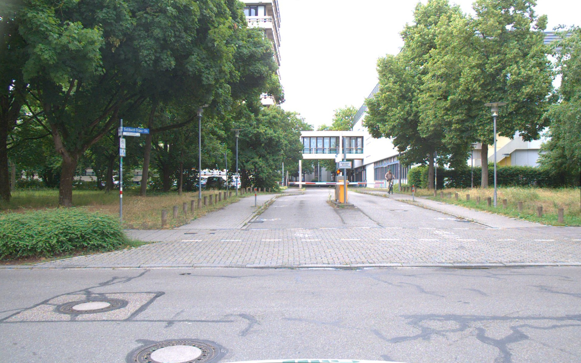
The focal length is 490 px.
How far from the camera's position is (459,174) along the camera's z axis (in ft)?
132

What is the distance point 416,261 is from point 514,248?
113 inches

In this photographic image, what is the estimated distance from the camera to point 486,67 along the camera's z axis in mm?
27666

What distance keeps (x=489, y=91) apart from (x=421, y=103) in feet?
17.6

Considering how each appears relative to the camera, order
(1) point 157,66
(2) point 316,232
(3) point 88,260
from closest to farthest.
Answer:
(3) point 88,260
(2) point 316,232
(1) point 157,66

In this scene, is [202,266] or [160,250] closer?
[202,266]

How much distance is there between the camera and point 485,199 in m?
23.3

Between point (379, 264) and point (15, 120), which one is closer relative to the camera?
point (379, 264)

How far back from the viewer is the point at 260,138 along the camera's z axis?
42.0 m

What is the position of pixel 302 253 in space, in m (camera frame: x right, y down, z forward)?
(0.16, 1.54, 10.47)

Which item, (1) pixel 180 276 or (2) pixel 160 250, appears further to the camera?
(2) pixel 160 250

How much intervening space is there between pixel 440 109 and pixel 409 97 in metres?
3.89

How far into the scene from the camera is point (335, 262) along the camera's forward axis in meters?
9.62

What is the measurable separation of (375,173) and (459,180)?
36.1 meters

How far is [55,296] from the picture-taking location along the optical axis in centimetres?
682

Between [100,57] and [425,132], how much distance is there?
22.7 metres

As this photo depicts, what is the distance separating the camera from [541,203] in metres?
19.5

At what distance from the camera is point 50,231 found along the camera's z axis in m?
10.1

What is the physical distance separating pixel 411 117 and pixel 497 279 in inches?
1039

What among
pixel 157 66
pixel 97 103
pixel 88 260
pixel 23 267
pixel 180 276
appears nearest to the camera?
pixel 180 276

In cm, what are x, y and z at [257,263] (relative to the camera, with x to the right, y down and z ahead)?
(-75, 158, 956)

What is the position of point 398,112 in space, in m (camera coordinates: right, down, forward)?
(7.10, -4.33, 33.60)

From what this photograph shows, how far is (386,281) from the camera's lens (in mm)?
7667
